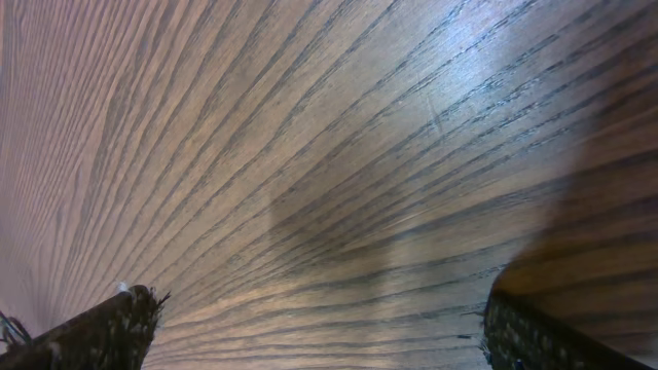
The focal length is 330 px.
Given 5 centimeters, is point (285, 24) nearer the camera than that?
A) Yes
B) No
B
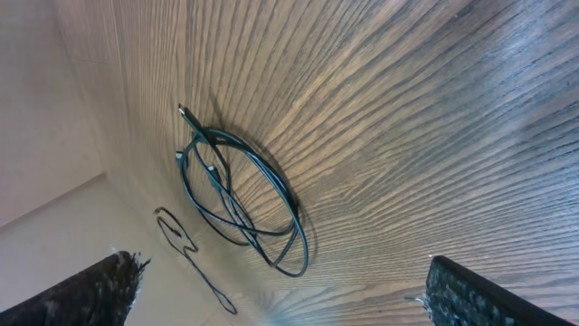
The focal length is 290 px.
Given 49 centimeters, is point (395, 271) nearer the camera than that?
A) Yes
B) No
A
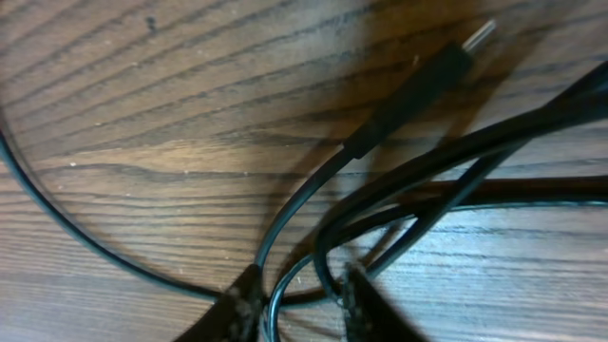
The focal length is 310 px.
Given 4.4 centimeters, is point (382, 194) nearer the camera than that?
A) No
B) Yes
A
